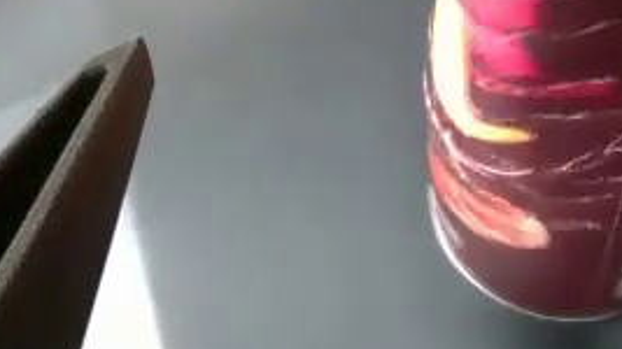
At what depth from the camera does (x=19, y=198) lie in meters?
0.095

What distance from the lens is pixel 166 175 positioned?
0.799ft

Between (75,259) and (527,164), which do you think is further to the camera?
(527,164)

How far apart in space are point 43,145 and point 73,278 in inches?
0.67

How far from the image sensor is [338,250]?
8.75 inches

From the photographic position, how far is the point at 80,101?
107mm

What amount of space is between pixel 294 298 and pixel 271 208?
0.029 metres

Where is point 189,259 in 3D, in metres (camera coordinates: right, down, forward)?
(-0.035, 0.024, 0.230)

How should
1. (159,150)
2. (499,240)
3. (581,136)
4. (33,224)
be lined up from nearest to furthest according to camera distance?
(33,224), (581,136), (499,240), (159,150)

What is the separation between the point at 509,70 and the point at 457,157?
1.45 inches

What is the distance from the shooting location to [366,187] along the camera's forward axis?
0.229 m

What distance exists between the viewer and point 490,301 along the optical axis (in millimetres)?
208

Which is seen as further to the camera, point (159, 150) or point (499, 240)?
point (159, 150)

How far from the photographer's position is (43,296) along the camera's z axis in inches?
3.51

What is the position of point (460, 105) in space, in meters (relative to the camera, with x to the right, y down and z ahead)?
(0.024, -0.011, 0.119)

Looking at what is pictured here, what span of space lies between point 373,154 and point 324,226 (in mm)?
27

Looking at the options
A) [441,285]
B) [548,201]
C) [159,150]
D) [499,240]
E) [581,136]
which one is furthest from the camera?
[159,150]

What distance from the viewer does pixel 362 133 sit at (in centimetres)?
23.8

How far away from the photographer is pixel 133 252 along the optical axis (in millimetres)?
233

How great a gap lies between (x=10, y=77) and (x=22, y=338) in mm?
208

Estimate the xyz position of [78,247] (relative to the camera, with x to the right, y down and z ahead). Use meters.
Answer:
(-0.028, 0.009, 0.098)
